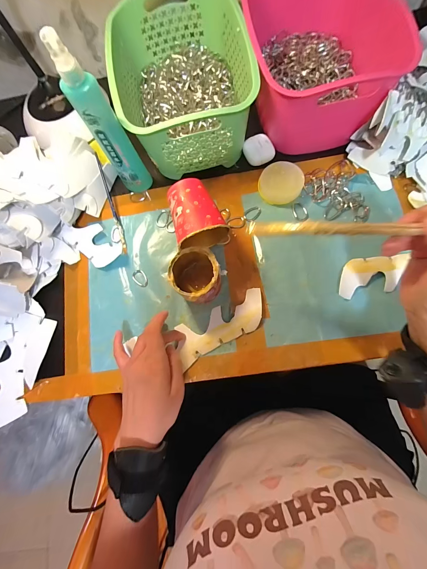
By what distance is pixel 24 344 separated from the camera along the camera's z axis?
0.393 m

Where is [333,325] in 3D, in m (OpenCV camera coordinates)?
(0.168, 0.058, 0.356)

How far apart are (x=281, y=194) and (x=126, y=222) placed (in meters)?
0.260

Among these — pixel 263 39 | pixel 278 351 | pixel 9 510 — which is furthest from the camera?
pixel 9 510

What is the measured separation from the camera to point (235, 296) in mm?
382

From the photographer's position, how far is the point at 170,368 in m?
0.305

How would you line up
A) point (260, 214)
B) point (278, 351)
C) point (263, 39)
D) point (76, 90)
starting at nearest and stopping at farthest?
point (76, 90) < point (278, 351) < point (260, 214) < point (263, 39)

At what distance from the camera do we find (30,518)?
0.909m

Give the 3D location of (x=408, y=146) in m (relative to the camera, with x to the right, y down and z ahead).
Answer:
(0.280, -0.198, 0.365)

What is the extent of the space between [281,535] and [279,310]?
0.787 ft

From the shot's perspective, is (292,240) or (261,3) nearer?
(292,240)

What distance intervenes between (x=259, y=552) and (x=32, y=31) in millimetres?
714

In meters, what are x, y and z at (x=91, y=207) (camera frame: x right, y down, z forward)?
(-0.198, -0.126, 0.412)

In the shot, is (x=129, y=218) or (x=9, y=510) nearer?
(x=129, y=218)

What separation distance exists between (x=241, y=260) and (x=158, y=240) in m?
0.140

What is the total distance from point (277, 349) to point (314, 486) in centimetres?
16.3

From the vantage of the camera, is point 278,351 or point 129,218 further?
point 129,218

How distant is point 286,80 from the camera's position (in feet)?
1.356

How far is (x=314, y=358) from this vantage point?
0.356 m

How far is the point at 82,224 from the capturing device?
0.451m

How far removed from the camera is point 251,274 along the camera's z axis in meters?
0.388

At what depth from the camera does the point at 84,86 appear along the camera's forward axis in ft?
0.884

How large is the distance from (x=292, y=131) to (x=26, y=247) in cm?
43.7
